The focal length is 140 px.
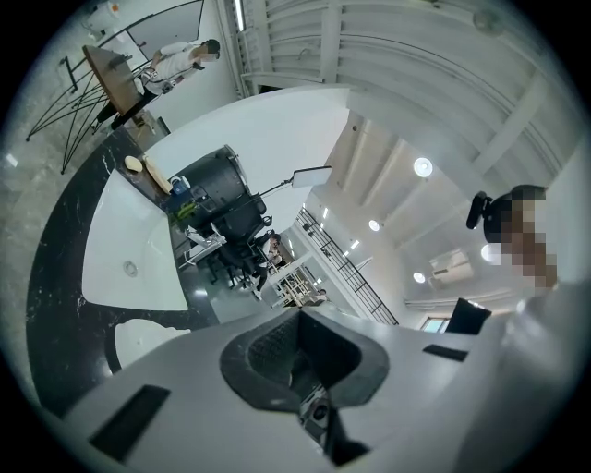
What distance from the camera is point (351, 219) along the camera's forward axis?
21.691 ft

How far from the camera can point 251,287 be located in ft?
9.521

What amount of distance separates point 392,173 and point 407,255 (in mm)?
3700

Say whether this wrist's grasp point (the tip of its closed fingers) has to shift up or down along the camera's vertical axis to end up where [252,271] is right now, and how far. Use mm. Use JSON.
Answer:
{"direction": "down", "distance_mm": 473}

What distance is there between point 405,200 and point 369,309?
15.034ft

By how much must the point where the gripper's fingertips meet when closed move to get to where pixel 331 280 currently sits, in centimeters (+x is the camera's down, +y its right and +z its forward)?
(164.7, 127.3, 515.7)

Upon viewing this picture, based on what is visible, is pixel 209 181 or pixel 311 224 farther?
pixel 311 224

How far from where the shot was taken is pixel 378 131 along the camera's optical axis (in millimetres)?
3981

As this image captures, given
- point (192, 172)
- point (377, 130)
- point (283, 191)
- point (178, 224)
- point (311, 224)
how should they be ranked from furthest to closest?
point (311, 224) → point (377, 130) → point (283, 191) → point (192, 172) → point (178, 224)

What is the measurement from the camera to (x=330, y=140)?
8.346ft

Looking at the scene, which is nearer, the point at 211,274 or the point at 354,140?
the point at 211,274

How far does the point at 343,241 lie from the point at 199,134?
20.415 feet

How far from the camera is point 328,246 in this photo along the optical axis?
20.514ft

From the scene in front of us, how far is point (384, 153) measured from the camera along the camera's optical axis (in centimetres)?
434.4

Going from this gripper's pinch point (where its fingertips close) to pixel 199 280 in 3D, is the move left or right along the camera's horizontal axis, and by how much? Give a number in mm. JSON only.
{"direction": "left", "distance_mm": 416}

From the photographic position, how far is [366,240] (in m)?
6.099

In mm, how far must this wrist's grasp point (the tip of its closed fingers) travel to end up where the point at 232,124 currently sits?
1414

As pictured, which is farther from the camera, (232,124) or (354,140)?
(354,140)

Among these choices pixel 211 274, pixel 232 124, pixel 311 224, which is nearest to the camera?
pixel 232 124

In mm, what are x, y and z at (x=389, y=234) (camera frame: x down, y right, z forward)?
(-148, 4324, 6036)

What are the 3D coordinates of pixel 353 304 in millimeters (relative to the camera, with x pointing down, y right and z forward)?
(2534, 2025, 4762)

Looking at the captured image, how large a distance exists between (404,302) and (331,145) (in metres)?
6.440

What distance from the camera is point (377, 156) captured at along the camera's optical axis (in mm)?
4658

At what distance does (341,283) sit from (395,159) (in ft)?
16.792

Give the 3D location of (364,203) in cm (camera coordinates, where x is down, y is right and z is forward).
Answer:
(-170.1, 328.1, 657.1)

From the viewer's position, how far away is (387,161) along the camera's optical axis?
441.8 centimetres

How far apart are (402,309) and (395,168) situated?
5.688 metres
